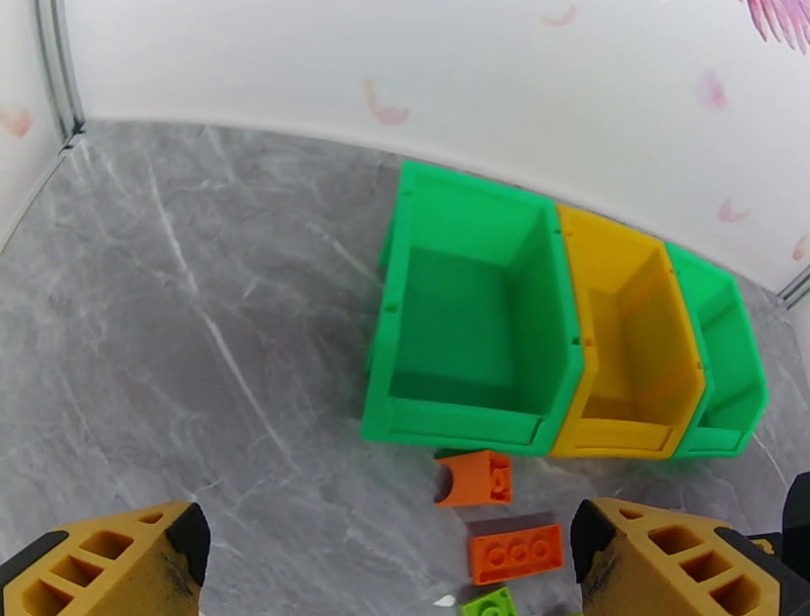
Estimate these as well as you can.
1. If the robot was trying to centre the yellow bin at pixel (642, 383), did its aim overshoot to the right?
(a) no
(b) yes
(a) no
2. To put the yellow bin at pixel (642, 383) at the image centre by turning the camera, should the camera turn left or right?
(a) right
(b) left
(a) right
